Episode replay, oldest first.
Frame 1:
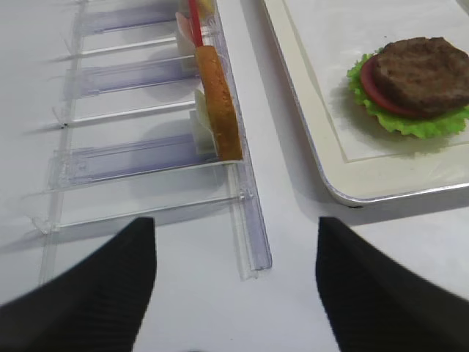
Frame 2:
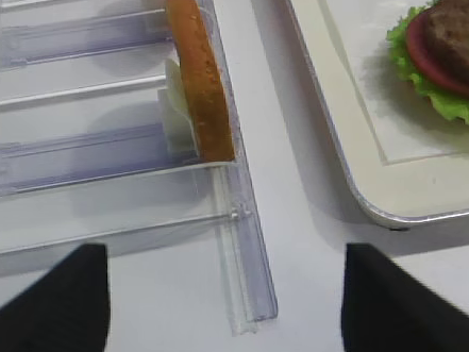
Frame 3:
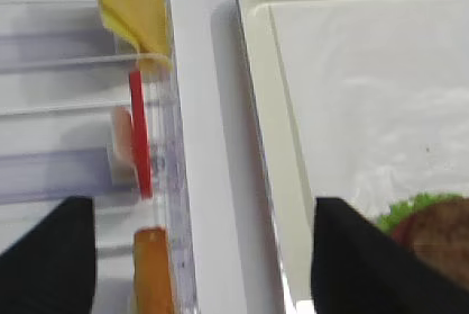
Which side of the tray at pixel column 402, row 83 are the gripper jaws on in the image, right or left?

left

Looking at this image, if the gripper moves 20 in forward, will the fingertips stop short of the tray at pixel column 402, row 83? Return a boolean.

false

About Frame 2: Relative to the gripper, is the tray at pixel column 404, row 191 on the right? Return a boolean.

true

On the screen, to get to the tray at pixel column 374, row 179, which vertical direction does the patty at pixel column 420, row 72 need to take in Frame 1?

down

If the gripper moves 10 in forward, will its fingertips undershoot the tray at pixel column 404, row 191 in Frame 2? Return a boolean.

false

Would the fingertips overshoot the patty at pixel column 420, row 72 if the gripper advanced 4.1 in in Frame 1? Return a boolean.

false

